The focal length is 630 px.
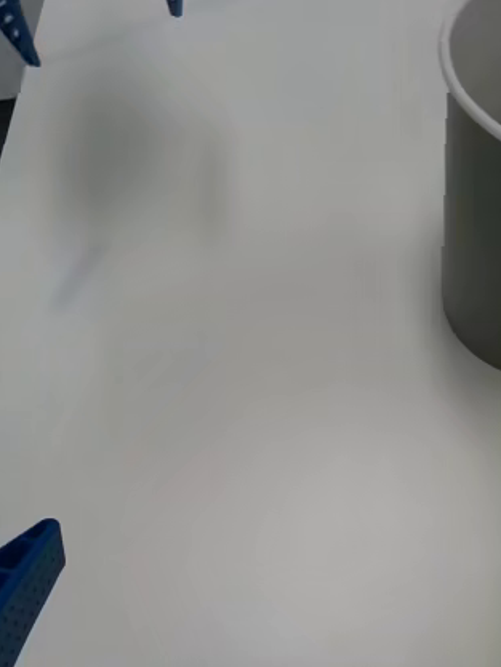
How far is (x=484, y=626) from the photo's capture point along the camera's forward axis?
1.268 ft

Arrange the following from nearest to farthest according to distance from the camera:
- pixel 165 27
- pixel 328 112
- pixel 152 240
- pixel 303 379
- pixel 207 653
pixel 207 653
pixel 303 379
pixel 152 240
pixel 328 112
pixel 165 27

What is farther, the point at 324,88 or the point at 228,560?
the point at 324,88

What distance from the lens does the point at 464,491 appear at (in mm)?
435

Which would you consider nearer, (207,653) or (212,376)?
(207,653)

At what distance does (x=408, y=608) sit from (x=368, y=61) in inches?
22.86

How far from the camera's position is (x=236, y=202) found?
0.61 meters

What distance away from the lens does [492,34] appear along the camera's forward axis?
1.288ft

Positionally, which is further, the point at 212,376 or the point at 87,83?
the point at 87,83

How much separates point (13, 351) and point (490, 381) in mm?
389

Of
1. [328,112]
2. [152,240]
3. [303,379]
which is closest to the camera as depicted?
[303,379]

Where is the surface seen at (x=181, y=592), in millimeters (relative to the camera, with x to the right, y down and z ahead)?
(-45, 172, 415)

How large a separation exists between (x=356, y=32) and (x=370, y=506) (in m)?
0.57

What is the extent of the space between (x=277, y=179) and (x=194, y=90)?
16.9cm

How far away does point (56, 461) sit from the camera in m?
0.48

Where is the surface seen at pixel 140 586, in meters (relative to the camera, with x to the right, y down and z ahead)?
(-0.073, 0.169, 0.419)

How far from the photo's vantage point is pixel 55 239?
60.2 cm

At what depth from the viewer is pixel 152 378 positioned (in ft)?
1.67

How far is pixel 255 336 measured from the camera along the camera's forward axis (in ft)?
1.72

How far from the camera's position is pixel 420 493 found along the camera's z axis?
1.438ft

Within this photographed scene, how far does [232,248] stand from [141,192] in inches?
4.67

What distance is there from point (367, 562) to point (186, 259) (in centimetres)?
30.3

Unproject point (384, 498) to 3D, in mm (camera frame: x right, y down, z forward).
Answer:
(95, 117, 439)
